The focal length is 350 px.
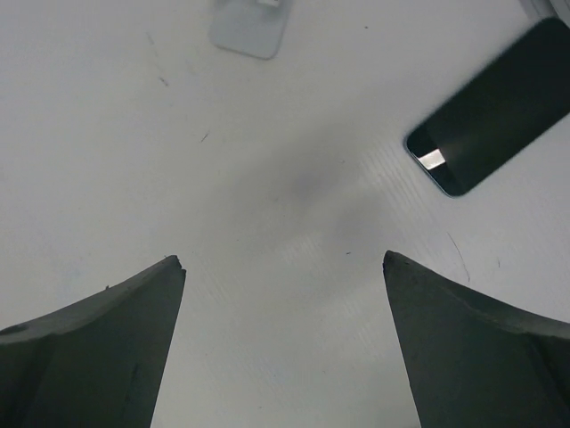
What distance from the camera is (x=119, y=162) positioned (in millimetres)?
353

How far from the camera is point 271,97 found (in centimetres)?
31.9

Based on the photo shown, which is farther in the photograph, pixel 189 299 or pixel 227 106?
pixel 189 299

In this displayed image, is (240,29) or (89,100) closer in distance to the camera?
(240,29)

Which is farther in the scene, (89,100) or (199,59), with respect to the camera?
(89,100)

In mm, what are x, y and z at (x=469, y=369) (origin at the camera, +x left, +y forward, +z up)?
(-43, 80, -35)

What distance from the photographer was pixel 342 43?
30.3 centimetres

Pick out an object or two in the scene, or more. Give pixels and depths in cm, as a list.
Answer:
- phone stand (251,27): 31.0 cm

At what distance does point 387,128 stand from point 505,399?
266 mm

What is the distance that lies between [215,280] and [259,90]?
0.188 m

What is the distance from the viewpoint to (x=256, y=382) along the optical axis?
35.3 centimetres

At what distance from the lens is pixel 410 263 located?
12.4cm

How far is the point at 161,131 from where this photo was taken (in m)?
0.341

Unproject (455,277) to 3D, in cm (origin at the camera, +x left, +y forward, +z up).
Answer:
(-15.1, 30.8, -5.2)

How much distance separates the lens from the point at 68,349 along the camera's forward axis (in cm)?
7.1

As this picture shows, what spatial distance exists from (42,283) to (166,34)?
0.984ft

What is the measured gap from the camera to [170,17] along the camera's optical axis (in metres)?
0.327

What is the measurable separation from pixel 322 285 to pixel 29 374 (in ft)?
0.929
